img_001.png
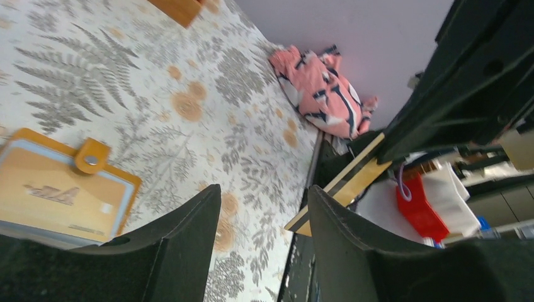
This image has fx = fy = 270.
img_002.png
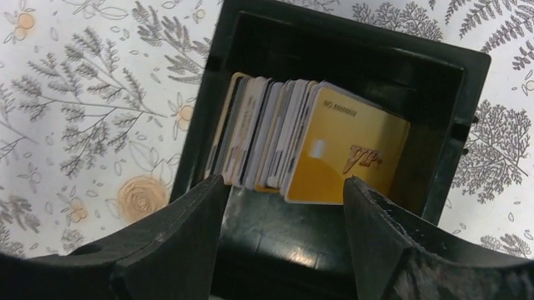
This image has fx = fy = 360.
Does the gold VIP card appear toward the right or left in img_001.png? Left
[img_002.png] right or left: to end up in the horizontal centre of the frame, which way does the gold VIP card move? Left
